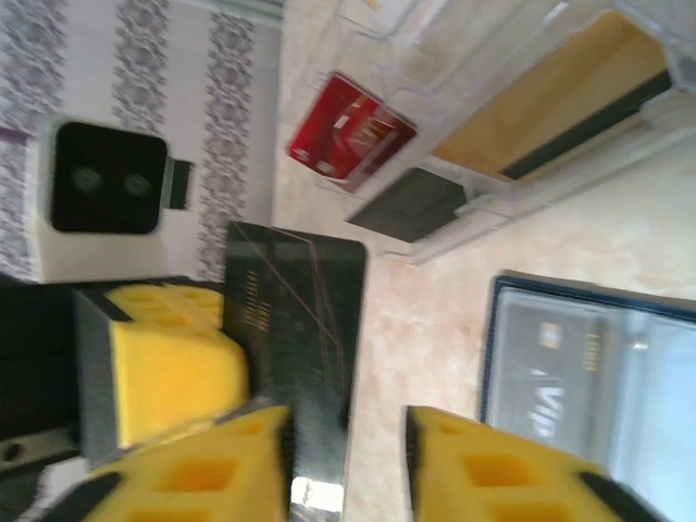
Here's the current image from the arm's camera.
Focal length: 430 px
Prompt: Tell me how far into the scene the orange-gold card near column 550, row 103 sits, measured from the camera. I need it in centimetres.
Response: 16.5 centimetres

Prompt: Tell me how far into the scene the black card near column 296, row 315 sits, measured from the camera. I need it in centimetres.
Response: 10.1 centimetres

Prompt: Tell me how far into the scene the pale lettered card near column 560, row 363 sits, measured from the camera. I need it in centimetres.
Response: 18.7 centimetres

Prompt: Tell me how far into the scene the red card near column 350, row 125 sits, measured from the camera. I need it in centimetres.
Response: 24.3 centimetres

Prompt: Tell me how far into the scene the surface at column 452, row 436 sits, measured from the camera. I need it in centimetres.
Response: 7.5 centimetres

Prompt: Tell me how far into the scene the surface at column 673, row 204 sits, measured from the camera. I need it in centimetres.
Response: 15.8 centimetres

